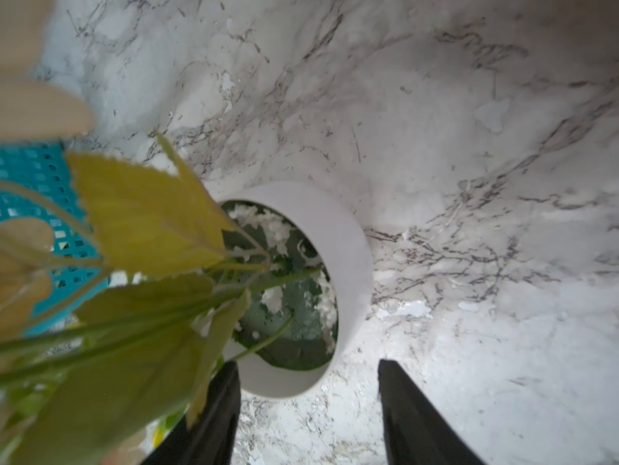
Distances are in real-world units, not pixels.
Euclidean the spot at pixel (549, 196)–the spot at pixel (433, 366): 107 millimetres
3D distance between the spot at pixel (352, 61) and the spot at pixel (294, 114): 44 millimetres
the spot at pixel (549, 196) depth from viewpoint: 128 millimetres
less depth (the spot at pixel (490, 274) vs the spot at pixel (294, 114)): The spot at pixel (490, 274)
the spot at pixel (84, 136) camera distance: 250 millimetres
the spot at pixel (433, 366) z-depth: 162 millimetres
